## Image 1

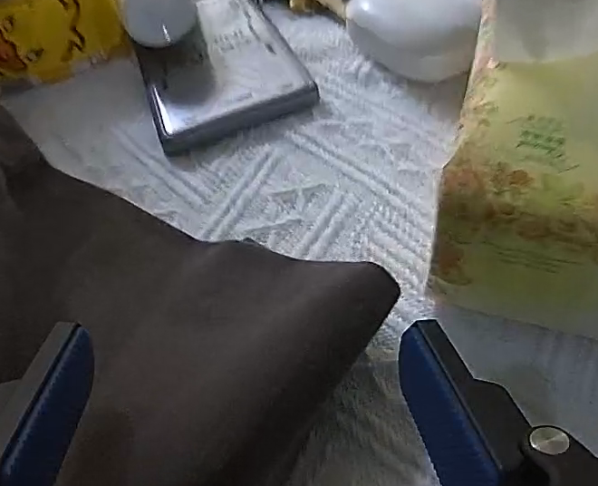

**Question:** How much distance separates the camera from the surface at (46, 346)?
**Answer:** 97 mm

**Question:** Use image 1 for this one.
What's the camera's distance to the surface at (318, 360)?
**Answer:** 122 mm

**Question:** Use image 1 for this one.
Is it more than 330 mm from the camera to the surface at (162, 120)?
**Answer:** Nope

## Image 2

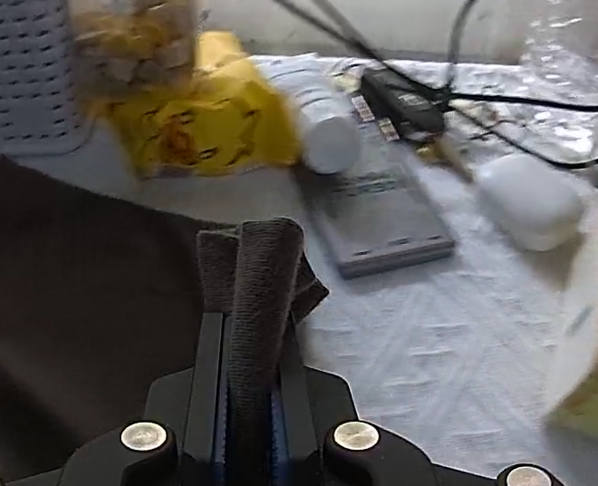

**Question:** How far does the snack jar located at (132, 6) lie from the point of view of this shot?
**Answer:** 252 mm

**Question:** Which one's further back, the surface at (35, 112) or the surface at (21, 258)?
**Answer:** The surface at (35, 112)

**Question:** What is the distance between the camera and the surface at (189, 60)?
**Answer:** 272 mm

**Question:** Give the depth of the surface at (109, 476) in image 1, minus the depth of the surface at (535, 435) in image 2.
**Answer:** -96 mm

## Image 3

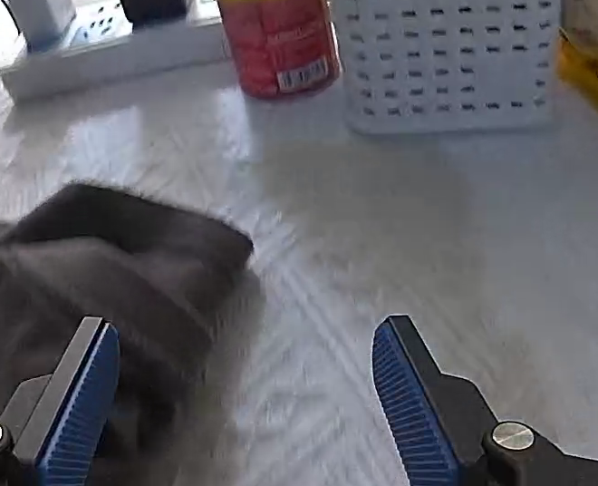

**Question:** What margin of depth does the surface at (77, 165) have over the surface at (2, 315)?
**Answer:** 116 mm

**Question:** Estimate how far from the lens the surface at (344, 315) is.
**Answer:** 189 mm

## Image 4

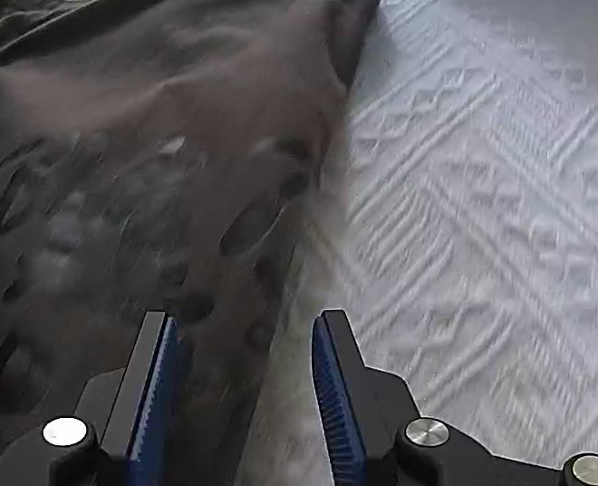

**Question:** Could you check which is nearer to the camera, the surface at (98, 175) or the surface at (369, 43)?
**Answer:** The surface at (98, 175)

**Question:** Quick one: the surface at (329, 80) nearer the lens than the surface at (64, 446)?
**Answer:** Nope

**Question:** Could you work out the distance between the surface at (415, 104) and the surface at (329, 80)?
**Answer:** 36 mm

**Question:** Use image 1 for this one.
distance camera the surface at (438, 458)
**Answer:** 94 mm

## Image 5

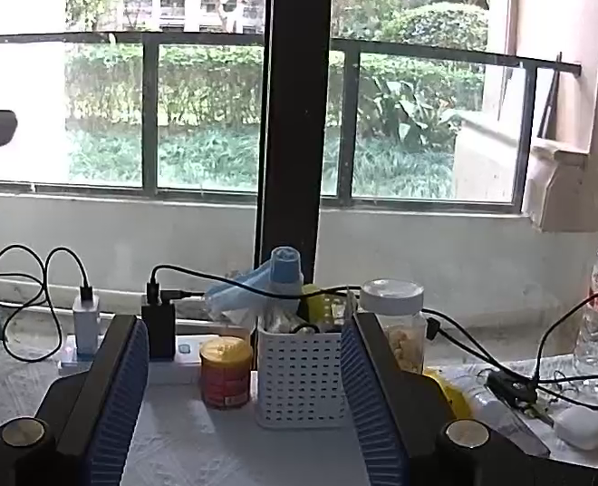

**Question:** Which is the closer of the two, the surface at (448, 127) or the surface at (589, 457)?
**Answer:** The surface at (589, 457)

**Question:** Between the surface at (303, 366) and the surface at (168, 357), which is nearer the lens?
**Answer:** The surface at (303, 366)

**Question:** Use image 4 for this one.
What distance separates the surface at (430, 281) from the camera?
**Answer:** 165 mm

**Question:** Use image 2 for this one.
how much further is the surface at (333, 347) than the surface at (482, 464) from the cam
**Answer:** 34 mm

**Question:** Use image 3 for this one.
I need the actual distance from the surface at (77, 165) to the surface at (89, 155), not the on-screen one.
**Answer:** 9 mm

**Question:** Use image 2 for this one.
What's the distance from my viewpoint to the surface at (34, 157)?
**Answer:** 296 mm

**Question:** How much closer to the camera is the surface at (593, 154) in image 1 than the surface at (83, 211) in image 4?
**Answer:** 65 mm

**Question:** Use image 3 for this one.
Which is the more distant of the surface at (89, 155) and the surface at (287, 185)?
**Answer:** The surface at (89, 155)

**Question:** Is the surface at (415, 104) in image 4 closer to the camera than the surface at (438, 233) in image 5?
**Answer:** Yep

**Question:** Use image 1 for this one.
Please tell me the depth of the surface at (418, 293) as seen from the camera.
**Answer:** 156 mm

